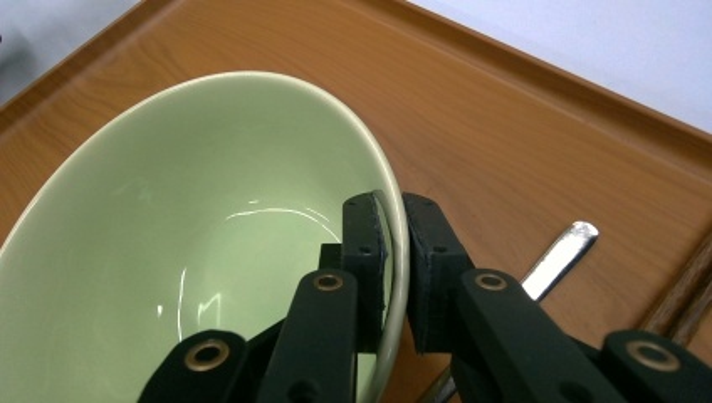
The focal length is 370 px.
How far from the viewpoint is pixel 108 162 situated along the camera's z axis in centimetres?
13.7

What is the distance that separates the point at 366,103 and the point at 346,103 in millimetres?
11

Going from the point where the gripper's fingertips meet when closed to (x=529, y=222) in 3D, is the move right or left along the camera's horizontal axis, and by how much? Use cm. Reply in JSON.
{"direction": "right", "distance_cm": 6.1}

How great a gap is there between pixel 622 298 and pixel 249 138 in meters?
0.15

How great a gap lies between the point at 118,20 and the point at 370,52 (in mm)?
186

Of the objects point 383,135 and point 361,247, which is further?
point 383,135

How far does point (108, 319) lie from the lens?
0.452 feet

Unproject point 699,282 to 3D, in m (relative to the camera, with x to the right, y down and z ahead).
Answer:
(0.117, 0.028, 0.123)

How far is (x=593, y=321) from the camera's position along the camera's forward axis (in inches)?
4.96

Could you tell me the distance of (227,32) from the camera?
9.38 inches

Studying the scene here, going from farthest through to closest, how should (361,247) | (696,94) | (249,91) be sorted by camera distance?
(696,94) → (249,91) → (361,247)

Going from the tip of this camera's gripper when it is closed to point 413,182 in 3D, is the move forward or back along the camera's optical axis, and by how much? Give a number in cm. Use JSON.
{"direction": "forward", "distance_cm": 5.1}

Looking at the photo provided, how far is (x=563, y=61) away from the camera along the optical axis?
0.584ft

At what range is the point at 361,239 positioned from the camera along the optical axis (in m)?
0.08

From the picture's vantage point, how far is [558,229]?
14.2 cm

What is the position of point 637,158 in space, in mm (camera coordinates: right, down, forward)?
(115, -17, 147)

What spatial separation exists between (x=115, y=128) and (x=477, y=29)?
18.1cm

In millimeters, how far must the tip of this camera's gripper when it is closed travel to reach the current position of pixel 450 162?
66

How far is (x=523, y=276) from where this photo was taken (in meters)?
0.14

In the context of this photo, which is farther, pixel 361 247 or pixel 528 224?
pixel 528 224

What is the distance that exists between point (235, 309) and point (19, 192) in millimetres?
167

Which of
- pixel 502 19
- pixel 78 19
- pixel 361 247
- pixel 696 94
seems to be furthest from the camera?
pixel 78 19

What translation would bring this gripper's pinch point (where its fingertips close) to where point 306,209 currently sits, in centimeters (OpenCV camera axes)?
(-3.1, -0.3, 5.7)

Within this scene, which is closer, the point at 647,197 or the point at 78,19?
the point at 647,197

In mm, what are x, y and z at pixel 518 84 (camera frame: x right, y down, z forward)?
(78, -55, 173)

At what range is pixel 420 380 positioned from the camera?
0.424ft

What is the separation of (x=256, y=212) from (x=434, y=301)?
0.390 feet
